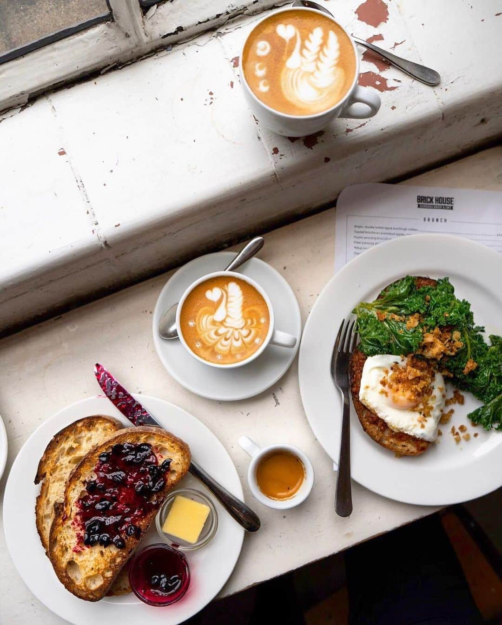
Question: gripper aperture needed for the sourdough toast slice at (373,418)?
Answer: approximately 82 millimetres

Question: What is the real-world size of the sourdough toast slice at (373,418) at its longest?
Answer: approximately 175 millimetres

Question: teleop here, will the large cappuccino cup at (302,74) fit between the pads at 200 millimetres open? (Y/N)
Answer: Y

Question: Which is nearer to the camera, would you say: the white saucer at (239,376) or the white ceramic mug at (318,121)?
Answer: the white ceramic mug

